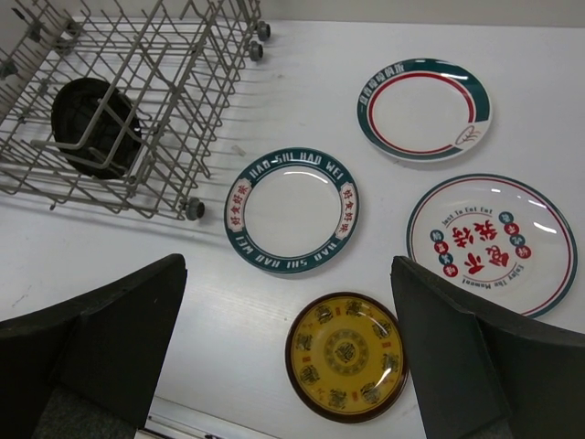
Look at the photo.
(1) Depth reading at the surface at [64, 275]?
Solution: I'd estimate 57 cm.
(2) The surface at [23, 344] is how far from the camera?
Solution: Estimated at 6 cm.
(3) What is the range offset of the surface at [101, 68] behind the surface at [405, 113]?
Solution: Roughly 17 cm farther from the camera.
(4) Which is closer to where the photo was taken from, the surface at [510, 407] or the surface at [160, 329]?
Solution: The surface at [510, 407], I think.
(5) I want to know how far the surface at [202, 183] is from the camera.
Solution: Maybe 59 cm.
